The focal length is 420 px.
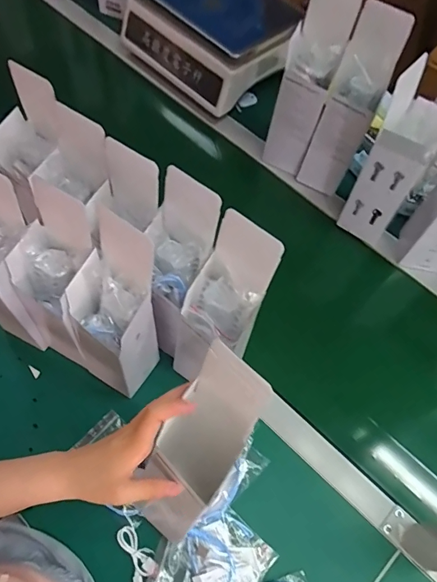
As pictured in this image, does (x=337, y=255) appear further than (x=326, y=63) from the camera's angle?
Yes

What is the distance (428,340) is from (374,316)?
0.107m

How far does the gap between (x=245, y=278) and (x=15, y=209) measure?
24.6 cm

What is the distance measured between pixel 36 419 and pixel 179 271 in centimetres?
28.0

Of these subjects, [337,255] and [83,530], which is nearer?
[83,530]

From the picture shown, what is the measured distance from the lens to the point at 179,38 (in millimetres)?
817

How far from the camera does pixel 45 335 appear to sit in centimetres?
56.1

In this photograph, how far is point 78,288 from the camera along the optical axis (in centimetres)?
41.8

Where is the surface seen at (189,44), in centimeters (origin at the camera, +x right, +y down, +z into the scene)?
(-5.4, -42.6, 80.4)

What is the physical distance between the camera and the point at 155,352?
1.767ft

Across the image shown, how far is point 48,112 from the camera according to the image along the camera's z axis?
19.44 inches

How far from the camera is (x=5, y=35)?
49.01 inches

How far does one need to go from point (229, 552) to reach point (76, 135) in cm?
50.2

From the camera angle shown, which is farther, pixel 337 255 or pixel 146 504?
pixel 337 255

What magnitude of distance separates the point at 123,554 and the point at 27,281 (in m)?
0.329

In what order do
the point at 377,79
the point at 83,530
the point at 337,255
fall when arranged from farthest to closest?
the point at 337,255
the point at 377,79
the point at 83,530

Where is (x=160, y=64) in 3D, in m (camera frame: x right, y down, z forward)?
(-0.110, -0.407, 0.829)

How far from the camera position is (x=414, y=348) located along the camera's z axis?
2.685ft

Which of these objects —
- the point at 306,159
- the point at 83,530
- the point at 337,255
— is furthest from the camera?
the point at 337,255

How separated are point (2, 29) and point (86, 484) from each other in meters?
1.339

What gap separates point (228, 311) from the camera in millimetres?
443

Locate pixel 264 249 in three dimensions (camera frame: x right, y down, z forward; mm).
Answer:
(42, -36, 404)

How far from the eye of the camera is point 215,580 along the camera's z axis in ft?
1.406
